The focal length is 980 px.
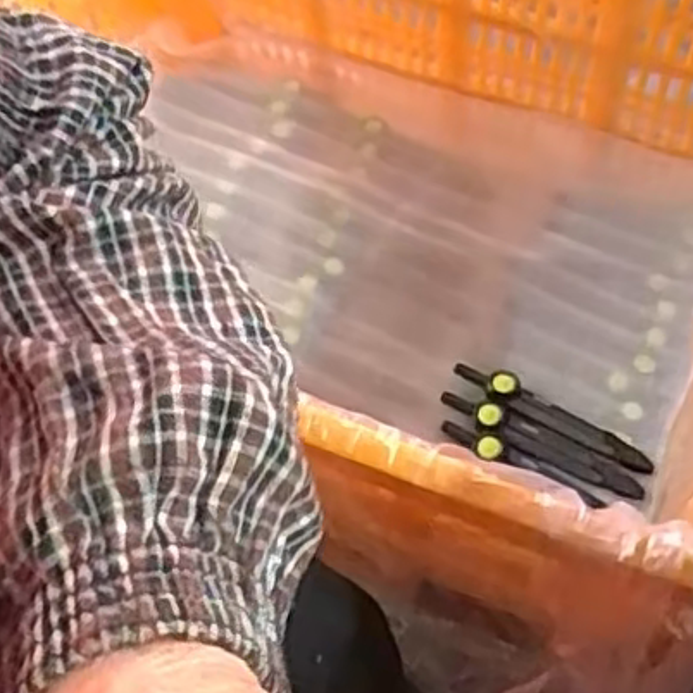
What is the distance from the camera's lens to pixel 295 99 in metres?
0.735

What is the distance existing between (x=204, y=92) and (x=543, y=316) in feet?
1.035

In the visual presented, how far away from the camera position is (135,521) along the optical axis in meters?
0.198

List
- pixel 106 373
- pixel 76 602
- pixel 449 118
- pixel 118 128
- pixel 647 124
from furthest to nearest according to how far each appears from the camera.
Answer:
pixel 449 118 → pixel 647 124 → pixel 118 128 → pixel 106 373 → pixel 76 602

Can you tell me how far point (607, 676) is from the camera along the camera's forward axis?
373 millimetres

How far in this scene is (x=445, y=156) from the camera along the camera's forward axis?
2.320 ft

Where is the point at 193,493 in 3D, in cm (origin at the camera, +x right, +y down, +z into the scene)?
(-3.1, 3.0, 20.4)

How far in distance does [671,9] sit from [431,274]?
220mm

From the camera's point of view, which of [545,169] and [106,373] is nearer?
[106,373]

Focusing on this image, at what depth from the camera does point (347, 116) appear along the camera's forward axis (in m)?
0.730

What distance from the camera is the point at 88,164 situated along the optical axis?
0.972ft

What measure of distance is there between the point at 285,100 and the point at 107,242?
48.9cm

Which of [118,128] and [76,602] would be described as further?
[118,128]

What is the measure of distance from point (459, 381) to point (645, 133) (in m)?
0.209

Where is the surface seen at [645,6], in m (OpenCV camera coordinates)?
(0.175, -0.199, 0.555)

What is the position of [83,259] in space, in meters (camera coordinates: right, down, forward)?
(-0.071, -0.024, 0.271)

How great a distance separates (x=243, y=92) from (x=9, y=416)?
1.820 ft

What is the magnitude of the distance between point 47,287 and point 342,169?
444mm

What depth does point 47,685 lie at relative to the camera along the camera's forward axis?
17.6 centimetres

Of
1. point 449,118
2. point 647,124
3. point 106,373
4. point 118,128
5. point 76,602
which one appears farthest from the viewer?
point 449,118

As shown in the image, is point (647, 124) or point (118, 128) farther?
point (647, 124)

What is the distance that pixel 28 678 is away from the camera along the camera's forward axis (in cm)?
17.9

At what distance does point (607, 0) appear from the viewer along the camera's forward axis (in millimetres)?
566
